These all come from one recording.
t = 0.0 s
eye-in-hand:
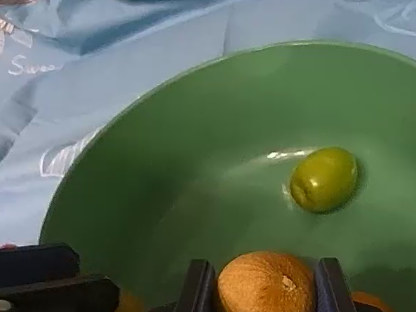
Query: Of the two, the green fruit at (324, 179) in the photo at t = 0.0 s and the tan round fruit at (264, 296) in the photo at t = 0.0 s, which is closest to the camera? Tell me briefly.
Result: The tan round fruit is closer.
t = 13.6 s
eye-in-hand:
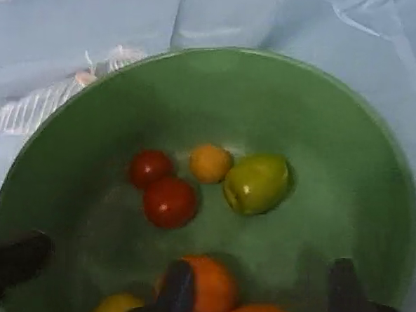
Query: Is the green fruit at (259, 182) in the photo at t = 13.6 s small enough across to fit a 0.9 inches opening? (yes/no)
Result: no
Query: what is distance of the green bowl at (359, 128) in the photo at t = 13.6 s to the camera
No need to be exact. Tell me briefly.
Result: 9 inches or so.
